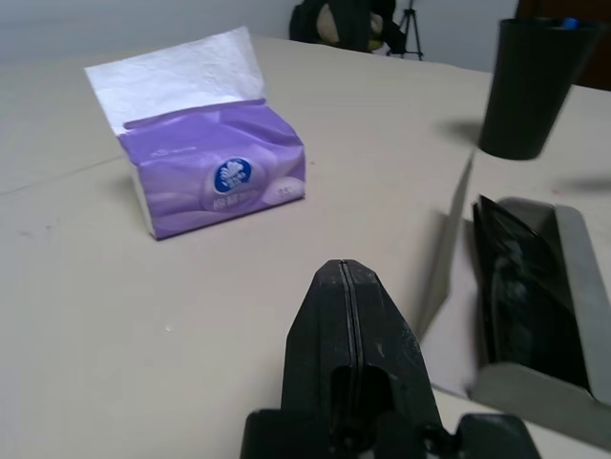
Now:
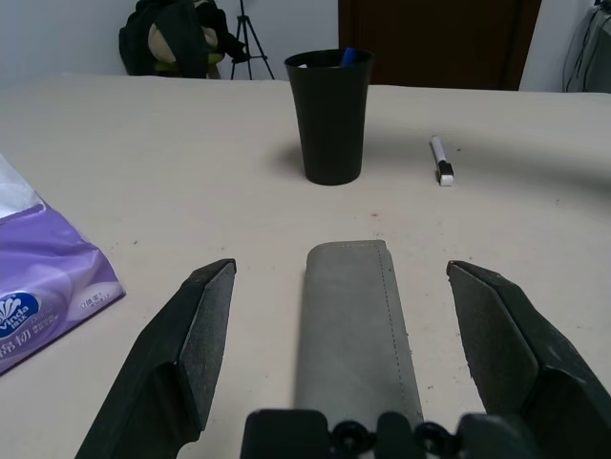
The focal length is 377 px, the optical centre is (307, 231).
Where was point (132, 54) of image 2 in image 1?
[299, 30]
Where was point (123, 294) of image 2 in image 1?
[303, 196]
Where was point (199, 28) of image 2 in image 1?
[367, 13]
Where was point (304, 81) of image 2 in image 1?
[518, 40]
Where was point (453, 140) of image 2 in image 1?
out of view
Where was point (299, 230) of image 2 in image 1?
[471, 187]
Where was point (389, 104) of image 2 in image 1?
[575, 102]
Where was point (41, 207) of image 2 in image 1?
[264, 101]
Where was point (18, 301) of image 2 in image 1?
[241, 166]
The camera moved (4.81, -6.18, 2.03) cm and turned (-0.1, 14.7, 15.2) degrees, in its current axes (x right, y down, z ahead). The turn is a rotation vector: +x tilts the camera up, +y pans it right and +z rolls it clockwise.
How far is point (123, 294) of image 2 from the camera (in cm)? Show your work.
Same point in image 1: (303, 196)
Lens distortion: small
Without the rotation = (303, 196) rotated by (0.1, -14.7, -15.2) degrees = (195, 209)
Shift in y = 209 − 294 = -85 px
Pixels from centre = 209 − 231 = -22 px
Depth = (focal length × move down − pixels from centre × move ahead) / shift = (377 × (-6.18) − (-22) × 2.03) / (-85) = (-2329.86 − (-44.66)) / (-85) = -2285.2 / (-85) = 26.9 cm
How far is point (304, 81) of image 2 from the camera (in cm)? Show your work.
Same point in image 1: (518, 40)
Lens distortion: small
Without the rotation = (518, 40) rotated by (0.1, -14.7, -15.2) degrees = (355, 23)
Shift in y = 23 − 81 = -58 px
Pixels from centre = 23 − 231 = -208 px
Depth = (focal length × move down − pixels from centre × move ahead) / shift = (377 × (-6.18) − (-208) × 2.03) / (-58) = (-2329.86 − (-422.24)) / (-58) = -1907.62 / (-58) = 32.9 cm
